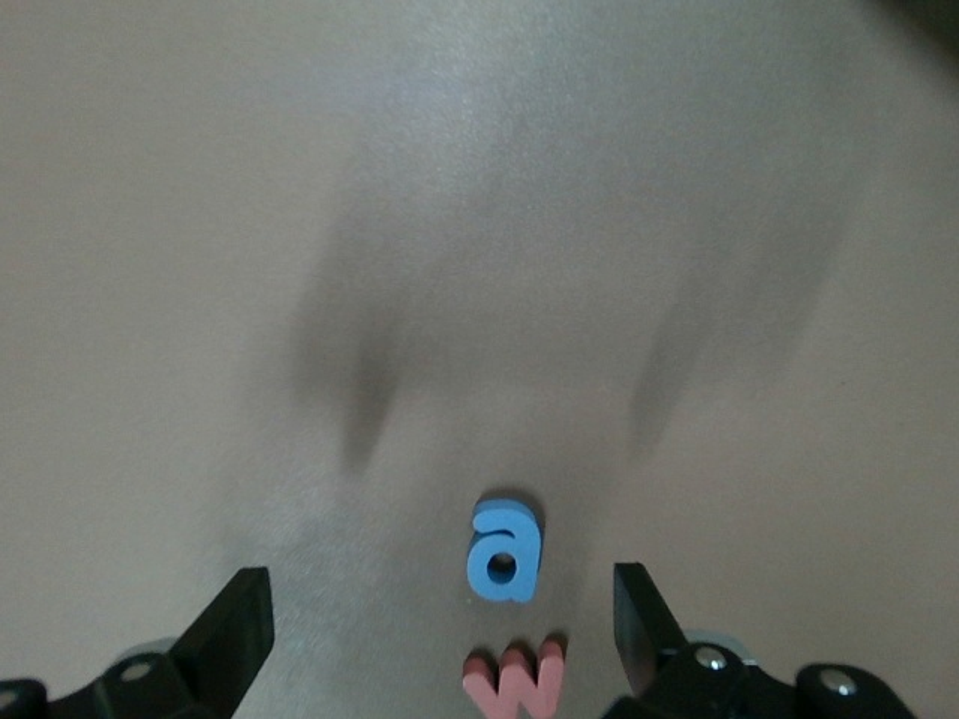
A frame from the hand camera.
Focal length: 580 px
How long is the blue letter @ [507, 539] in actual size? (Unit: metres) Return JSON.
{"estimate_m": 0.036}

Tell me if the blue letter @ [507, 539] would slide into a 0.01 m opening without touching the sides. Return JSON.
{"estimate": false}

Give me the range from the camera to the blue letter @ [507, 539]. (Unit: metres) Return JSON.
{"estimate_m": 0.192}

